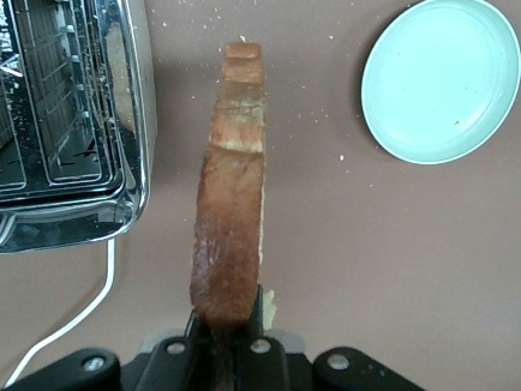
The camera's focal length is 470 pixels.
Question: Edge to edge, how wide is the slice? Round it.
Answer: 2 cm

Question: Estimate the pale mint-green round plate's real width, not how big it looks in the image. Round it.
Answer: 20 cm

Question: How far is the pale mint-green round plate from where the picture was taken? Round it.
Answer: 55 cm

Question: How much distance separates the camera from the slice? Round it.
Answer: 13 cm

